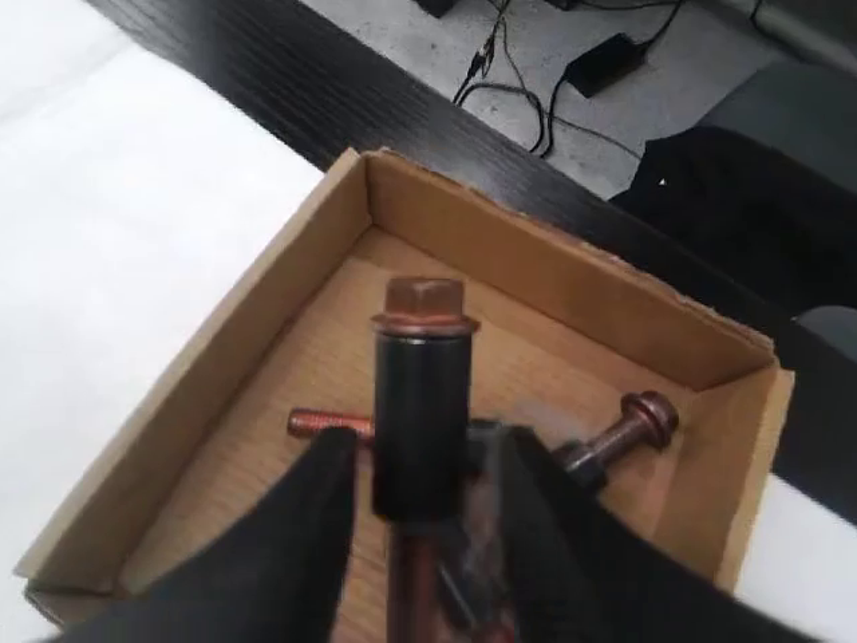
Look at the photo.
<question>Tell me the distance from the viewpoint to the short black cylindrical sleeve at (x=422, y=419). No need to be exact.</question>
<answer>0.11 metres or so.</answer>
